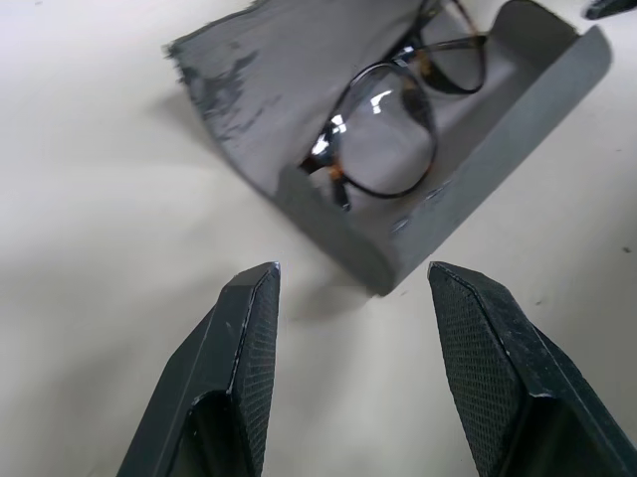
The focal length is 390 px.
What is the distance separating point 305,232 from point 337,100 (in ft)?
0.224

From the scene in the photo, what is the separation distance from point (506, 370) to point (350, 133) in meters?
0.126

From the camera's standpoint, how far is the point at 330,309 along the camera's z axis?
0.132 m

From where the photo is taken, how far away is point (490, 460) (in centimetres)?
6.9

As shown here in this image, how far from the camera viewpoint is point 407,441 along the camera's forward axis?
109mm

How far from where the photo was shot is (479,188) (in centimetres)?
13.5

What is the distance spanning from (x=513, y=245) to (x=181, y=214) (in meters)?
0.125

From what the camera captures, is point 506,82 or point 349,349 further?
point 506,82

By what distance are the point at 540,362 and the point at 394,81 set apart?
0.151 m

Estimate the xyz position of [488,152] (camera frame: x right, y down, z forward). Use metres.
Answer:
(0.058, -0.030, 0.134)

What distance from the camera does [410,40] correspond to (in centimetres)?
19.0

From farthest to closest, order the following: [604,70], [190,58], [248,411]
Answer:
[604,70]
[190,58]
[248,411]

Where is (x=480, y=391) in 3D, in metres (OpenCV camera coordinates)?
(0.030, 0.028, 0.073)

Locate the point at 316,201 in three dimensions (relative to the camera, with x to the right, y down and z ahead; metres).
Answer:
(-0.001, -0.013, 0.130)

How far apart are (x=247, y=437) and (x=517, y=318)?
52mm

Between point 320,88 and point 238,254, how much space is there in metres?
0.086

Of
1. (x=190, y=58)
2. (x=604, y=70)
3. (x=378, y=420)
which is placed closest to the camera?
(x=378, y=420)

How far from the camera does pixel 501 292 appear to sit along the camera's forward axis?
7.8cm

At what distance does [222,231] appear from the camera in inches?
5.69

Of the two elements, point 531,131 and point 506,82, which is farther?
point 506,82

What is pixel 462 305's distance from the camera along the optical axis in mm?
83

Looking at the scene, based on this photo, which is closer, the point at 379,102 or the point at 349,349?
the point at 349,349

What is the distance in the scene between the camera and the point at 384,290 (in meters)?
0.130
